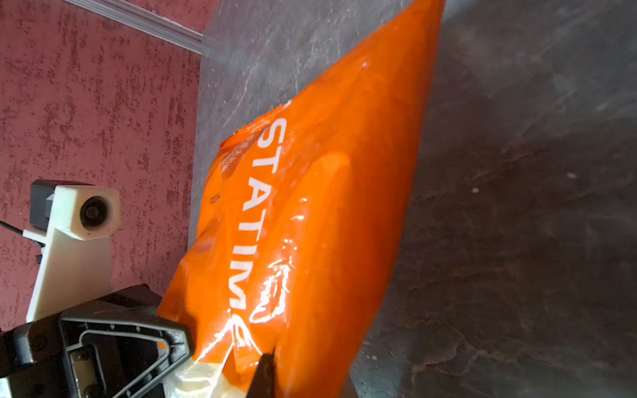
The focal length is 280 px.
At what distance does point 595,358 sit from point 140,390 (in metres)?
0.216

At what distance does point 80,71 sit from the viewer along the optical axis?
0.592 metres

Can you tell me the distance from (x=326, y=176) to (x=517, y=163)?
120mm

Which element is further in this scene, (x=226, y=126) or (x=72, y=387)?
(x=226, y=126)

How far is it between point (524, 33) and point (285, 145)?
0.136 m

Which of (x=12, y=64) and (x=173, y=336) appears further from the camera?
(x=12, y=64)

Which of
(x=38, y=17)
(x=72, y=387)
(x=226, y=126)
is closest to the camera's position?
(x=72, y=387)

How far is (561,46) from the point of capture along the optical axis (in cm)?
14.9

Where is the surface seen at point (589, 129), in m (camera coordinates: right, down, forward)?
(0.115, -0.028, 0.137)

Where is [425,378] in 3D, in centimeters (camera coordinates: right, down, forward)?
(6.3, 10.2, 17.5)

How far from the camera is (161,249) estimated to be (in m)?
0.656

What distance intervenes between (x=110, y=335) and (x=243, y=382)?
112 mm

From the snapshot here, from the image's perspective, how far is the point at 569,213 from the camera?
138 mm

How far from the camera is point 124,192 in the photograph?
0.619 meters

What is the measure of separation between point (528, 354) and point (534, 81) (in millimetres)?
123

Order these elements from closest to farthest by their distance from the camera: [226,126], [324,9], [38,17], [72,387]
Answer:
[72,387], [324,9], [226,126], [38,17]

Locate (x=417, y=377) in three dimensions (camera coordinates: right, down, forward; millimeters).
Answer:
(60, 105, 179)

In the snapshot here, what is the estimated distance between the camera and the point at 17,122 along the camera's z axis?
51.0 centimetres

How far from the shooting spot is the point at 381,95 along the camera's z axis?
0.300 ft

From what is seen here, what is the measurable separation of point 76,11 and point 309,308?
890 millimetres

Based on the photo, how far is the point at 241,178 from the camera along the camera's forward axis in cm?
13.7

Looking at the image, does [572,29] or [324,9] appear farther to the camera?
[324,9]

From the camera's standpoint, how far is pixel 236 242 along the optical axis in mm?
127
